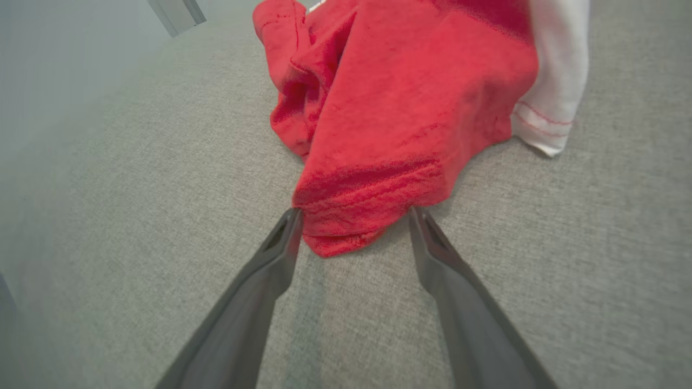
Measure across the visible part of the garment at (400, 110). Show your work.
True size ~ 12.2 cm
Edges: (275, 131), (528, 90)
Size in pixels = sqrt((528 - 275)**2 + (131 - 90)**2) = 256 px
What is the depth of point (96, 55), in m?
0.722
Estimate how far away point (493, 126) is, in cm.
11.6
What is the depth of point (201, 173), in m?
0.174
